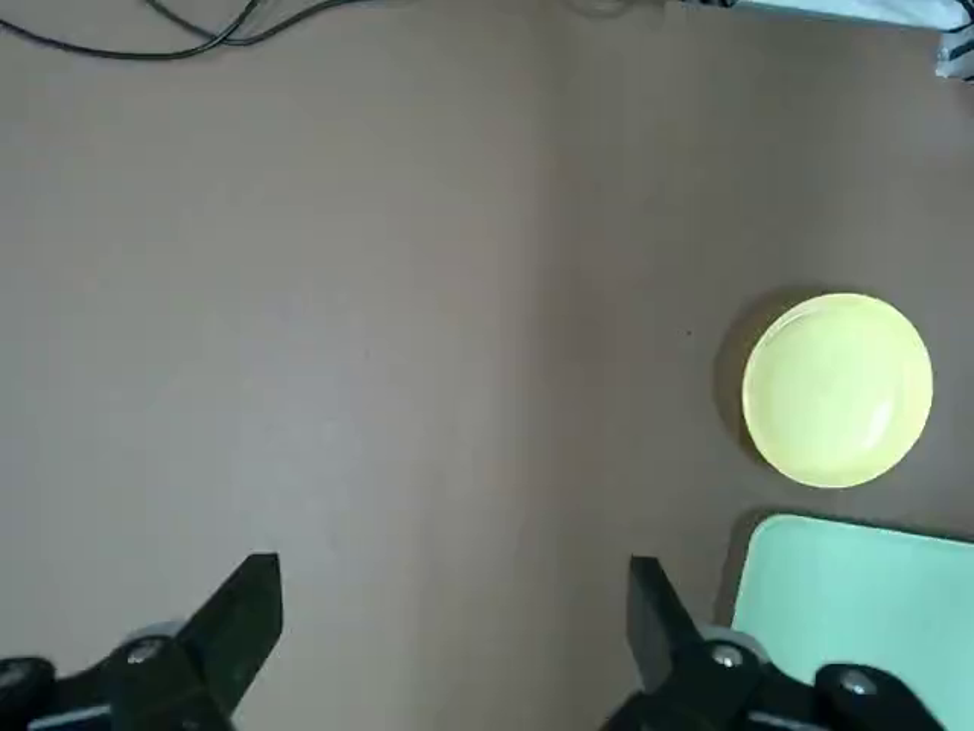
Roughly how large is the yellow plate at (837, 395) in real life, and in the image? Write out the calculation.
Physical size ≈ 18.4 cm
Edges: (837, 294), (837, 486)
Apparent size = 486 - 294 = 192 px
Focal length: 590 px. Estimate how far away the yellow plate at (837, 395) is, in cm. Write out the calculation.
Depth = focal length · physical size / apparent size = 590 · 18.4 / 192 = 56.5 cm
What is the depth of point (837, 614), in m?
0.59
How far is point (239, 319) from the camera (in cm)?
54.0
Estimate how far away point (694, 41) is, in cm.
53.4
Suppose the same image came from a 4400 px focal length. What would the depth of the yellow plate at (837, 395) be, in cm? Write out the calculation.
Depth = focal length · physical size / apparent size = 4400 · 18.4 / 192 = 421.7 cm
